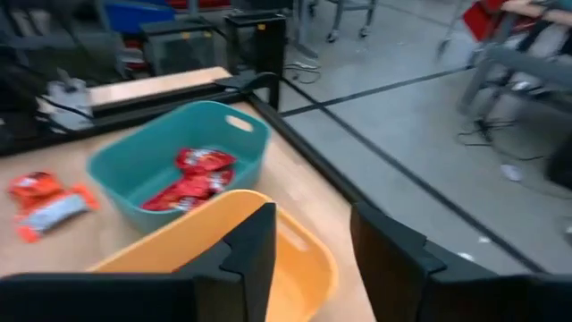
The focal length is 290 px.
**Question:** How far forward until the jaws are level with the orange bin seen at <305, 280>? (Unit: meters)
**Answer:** ~0.148 meters

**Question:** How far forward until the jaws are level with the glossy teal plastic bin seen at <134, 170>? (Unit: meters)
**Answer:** ~0.264 meters

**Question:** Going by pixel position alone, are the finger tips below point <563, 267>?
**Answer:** no

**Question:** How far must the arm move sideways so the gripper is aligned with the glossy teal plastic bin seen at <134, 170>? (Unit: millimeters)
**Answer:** left by 216 millimeters

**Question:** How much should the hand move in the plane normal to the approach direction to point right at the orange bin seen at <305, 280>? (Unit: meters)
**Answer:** right by 0.008 meters and down by 0.169 meters

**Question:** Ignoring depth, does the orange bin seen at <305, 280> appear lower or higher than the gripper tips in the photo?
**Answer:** lower

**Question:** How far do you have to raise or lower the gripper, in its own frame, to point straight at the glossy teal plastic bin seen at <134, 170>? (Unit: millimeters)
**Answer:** down by 90 millimeters

